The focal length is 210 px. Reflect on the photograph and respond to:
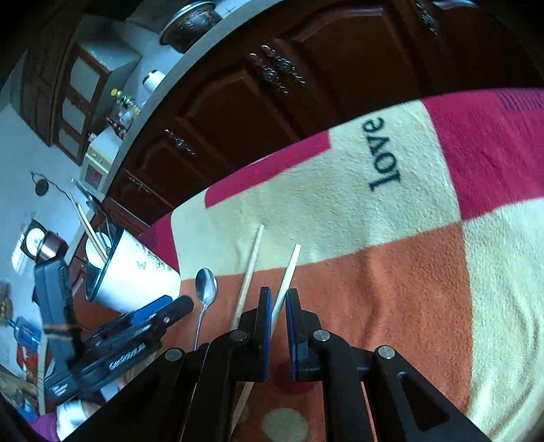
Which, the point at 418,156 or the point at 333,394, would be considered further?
the point at 418,156

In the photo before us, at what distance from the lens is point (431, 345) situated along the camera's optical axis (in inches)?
3.32

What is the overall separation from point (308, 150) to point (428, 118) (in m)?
0.105

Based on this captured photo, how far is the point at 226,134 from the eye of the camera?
591 mm

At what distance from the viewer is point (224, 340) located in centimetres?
7.6

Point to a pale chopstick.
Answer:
(289, 269)

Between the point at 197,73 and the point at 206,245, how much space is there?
1.647 feet

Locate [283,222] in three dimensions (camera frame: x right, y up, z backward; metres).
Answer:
(0.008, 0.017, -0.189)

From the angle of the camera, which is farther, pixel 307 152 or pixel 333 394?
pixel 307 152

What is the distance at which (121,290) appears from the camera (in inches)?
8.02

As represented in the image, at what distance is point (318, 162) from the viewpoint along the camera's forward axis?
159 mm

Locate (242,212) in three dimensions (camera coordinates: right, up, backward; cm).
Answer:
(-3.2, 3.0, -21.3)

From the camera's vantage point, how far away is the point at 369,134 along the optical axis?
0.132 m

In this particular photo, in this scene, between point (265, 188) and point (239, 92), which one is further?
point (239, 92)

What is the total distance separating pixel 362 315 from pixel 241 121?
605mm

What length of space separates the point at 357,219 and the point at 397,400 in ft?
0.407

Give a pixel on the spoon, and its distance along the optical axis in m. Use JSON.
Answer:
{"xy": [206, 289], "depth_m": 0.220}

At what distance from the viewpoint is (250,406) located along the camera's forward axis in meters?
0.127

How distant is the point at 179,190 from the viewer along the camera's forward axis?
0.866m
